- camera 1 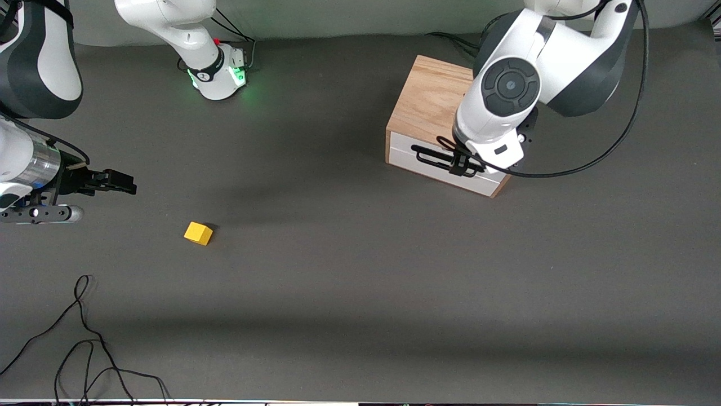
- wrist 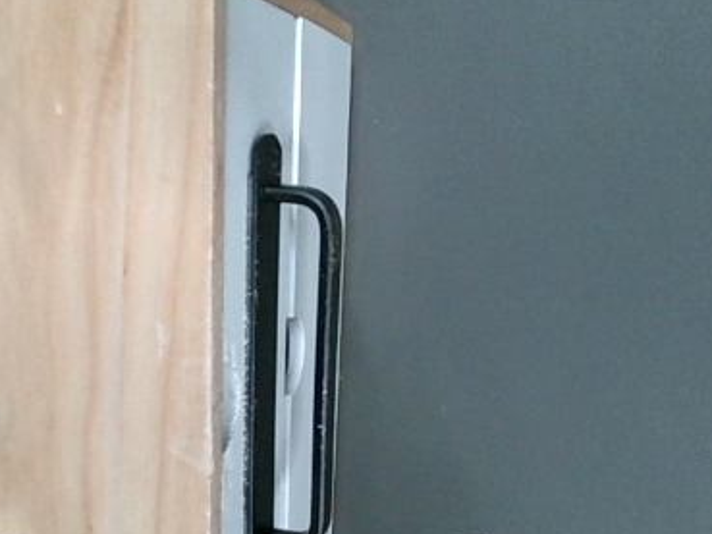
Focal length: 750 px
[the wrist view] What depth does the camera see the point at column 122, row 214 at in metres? Approximately 0.269 m
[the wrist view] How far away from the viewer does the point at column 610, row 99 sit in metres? Approximately 0.428 m
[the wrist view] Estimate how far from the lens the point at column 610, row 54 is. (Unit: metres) Approximately 0.425 m
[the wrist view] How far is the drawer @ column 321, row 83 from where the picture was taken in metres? Approximately 0.389 m
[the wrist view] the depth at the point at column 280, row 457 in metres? Approximately 0.349 m
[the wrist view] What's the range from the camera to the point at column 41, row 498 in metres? Approximately 0.298 m
